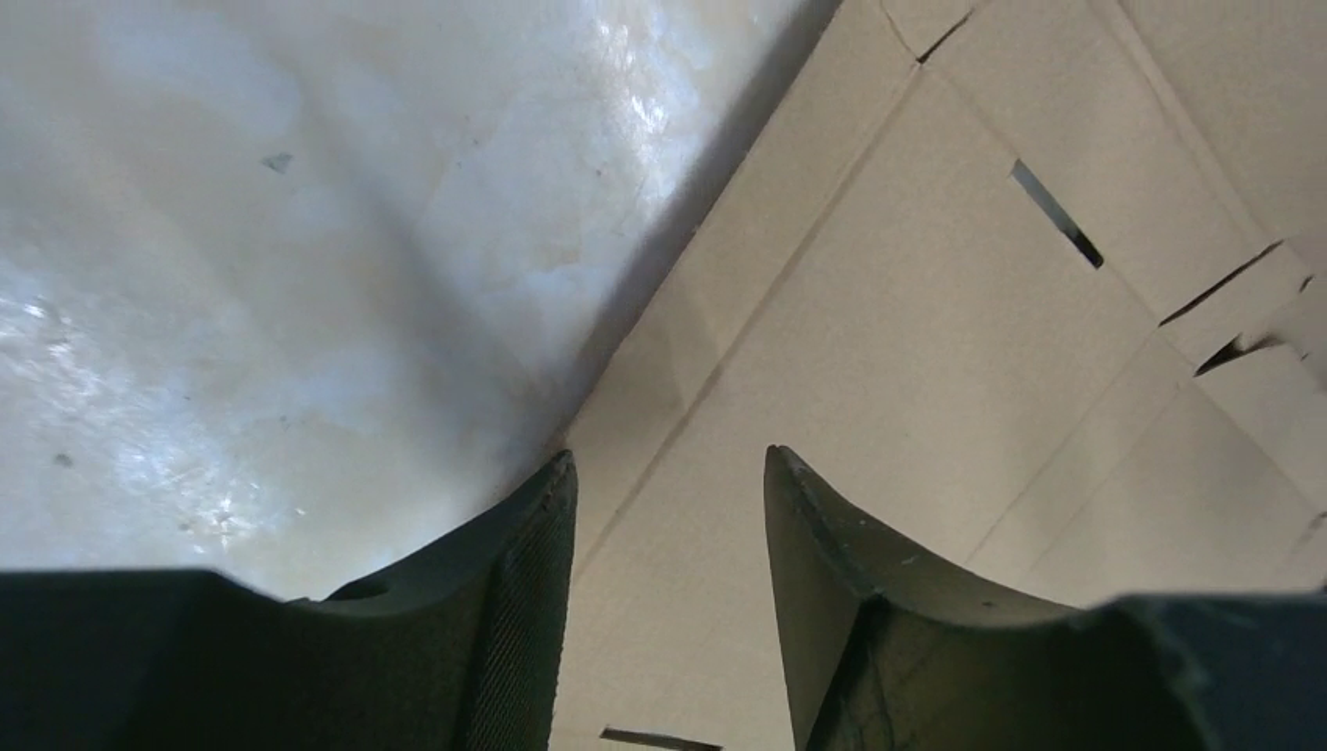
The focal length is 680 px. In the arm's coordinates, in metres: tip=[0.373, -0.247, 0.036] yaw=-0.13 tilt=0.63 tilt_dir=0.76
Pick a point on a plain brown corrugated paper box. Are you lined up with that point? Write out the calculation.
Plain brown corrugated paper box: at (881, 327)
Where the gripper would land if lowered straight down: (640, 426)
Gap right in the picture ≈ 0.067 m
Gap up in the picture ≈ 0.018 m
Picture right, in the arm's axes = (cos(yaw), sin(yaw)) = (cos(-0.13), sin(-0.13)) = (0.992, -0.130)
Picture up, in the arm's axes = (-sin(yaw), cos(yaw)) = (0.130, 0.992)
Move = gap right × picture right + gap up × picture up = 0.067 × (0.992, -0.130) + 0.018 × (0.130, 0.992) = (0.069, 0.009) m
Target = tip + move = (0.373, -0.247) + (0.069, 0.009) = (0.442, -0.238) m
Length of the move = √(0.069² + 0.009²) = 0.070 m
Lined up (within 0.02 m)? 0.070 ≥ 0.02, so no
